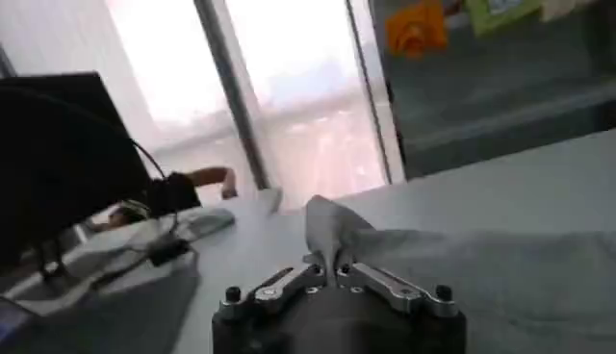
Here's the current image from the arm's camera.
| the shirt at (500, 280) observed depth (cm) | 26.7 |
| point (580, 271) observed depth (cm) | 26.5 |
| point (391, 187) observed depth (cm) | 61.2 |
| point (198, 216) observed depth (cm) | 72.0 |
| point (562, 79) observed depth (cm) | 132.4 |
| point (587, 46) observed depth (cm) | 132.3 |
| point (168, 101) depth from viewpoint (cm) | 180.1 |
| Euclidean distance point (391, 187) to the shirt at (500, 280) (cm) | 35.3 |
